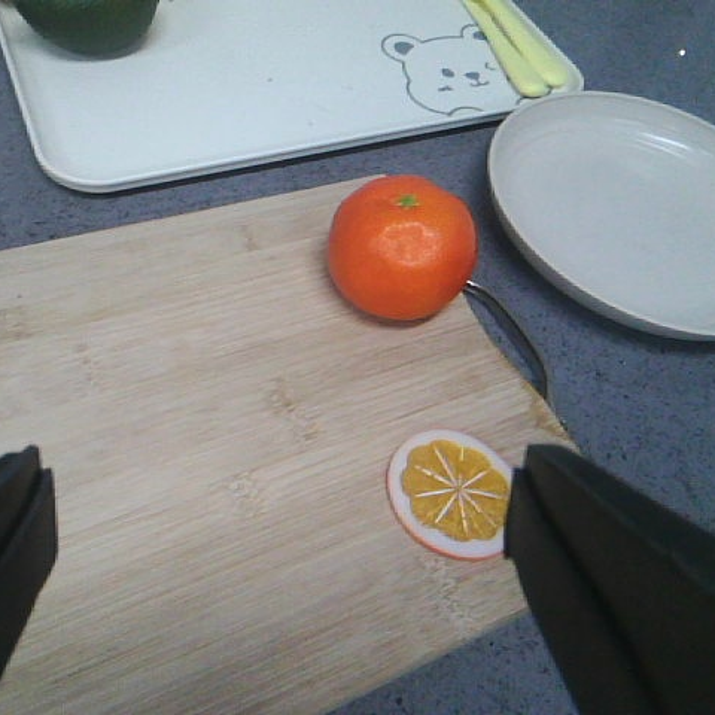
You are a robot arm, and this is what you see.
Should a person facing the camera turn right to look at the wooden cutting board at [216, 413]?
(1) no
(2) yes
2
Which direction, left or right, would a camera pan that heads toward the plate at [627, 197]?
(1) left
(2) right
2
